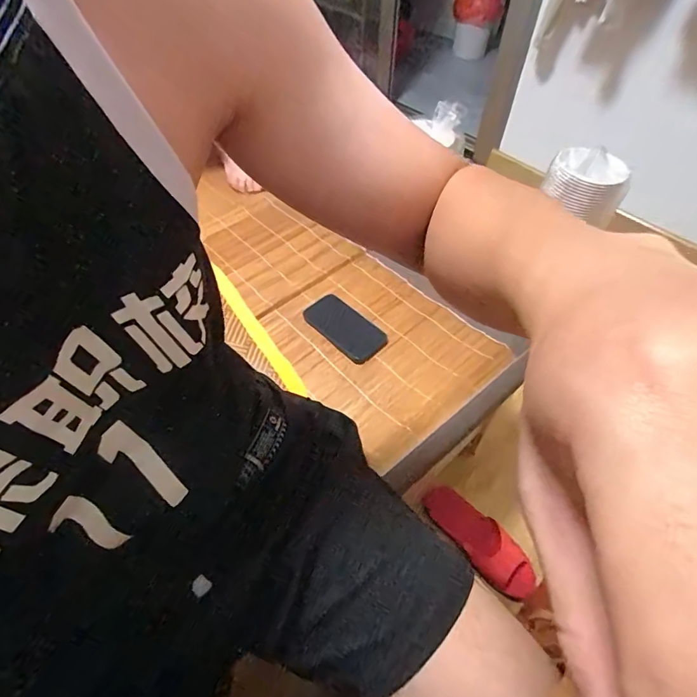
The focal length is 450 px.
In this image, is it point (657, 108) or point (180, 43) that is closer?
point (180, 43)

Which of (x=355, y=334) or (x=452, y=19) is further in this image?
(x=452, y=19)

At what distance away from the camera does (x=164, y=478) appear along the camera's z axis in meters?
0.335

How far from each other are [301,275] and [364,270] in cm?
11.9

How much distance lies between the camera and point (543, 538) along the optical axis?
0.353 feet

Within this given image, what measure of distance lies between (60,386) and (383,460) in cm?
45.1

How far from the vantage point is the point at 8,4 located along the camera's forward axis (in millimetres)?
176

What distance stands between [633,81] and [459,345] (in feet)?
3.901

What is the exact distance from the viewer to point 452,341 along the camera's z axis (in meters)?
0.744

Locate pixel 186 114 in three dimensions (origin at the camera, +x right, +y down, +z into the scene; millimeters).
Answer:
(-88, -127, 247)

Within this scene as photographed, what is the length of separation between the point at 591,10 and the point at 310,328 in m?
1.170

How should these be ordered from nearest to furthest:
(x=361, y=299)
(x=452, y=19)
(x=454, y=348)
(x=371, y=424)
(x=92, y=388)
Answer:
(x=92, y=388)
(x=371, y=424)
(x=454, y=348)
(x=361, y=299)
(x=452, y=19)

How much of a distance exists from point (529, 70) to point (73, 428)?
1.722 metres

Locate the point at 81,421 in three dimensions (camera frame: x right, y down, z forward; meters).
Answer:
(-0.168, 0.046, 0.286)

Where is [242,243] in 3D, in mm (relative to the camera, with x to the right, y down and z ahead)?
(-214, -212, 915)

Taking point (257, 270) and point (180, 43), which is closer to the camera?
point (180, 43)

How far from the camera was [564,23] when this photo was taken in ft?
4.200

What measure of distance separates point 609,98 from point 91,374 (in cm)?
170.3

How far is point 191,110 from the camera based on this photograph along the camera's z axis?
0.247 m

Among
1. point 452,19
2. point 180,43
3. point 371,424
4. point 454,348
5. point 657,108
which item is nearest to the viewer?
point 180,43

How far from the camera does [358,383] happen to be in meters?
0.715

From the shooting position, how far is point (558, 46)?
1360 mm

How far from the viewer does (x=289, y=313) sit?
806 mm
